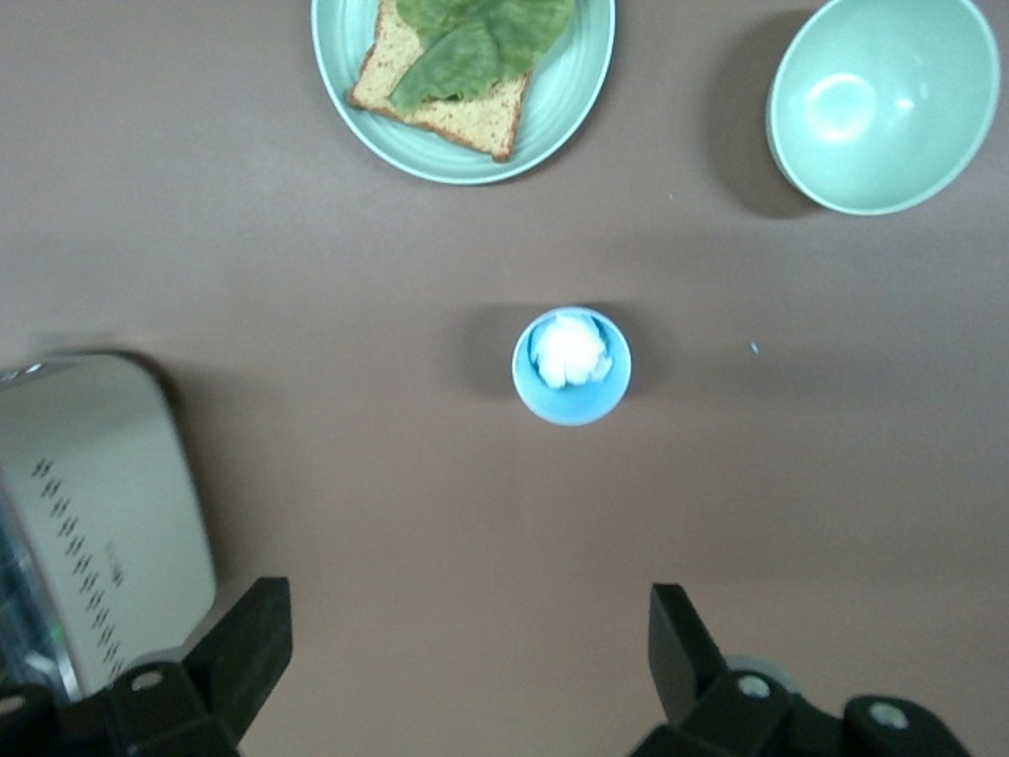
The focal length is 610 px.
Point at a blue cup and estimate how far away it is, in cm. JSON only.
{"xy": [579, 402], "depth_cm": 43.2}
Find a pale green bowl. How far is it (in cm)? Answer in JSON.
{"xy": [885, 90], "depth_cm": 40.8}
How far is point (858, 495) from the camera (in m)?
0.50
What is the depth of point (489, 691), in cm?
57.2
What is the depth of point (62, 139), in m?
0.45
